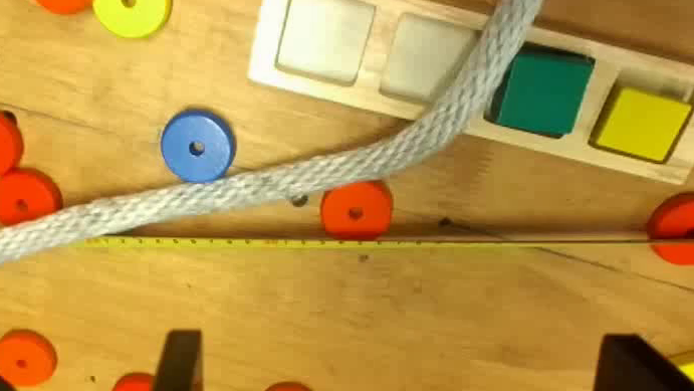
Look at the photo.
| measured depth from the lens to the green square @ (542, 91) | 34 cm |
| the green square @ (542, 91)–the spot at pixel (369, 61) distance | 8 cm |
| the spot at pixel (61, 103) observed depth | 37 cm |
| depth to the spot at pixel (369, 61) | 35 cm |
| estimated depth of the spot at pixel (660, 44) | 36 cm |
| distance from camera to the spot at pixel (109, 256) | 40 cm |
